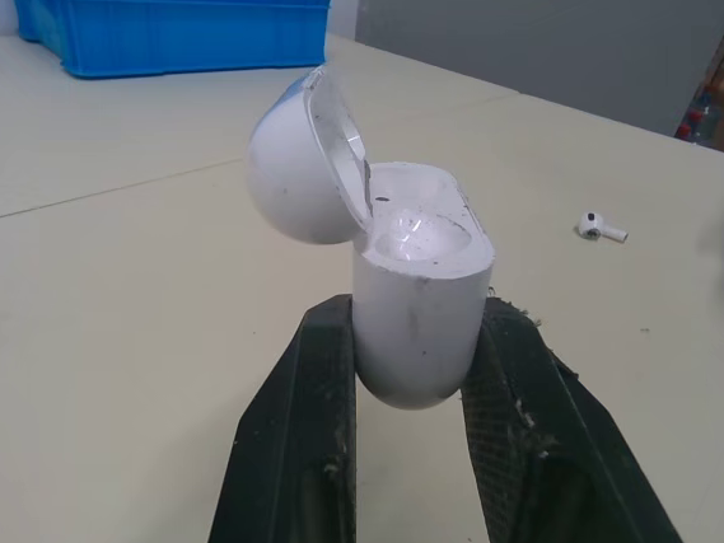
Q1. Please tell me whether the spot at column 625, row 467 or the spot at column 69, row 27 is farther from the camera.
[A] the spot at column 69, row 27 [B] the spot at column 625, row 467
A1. [A]

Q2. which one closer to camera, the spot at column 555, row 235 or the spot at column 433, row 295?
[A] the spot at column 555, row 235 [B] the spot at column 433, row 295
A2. [B]

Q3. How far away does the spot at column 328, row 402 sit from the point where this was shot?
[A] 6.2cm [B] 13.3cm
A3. [A]

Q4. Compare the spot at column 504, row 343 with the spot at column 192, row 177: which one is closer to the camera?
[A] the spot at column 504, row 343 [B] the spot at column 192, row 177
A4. [A]

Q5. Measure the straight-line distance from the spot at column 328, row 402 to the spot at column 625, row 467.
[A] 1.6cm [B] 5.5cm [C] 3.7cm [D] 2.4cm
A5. [C]

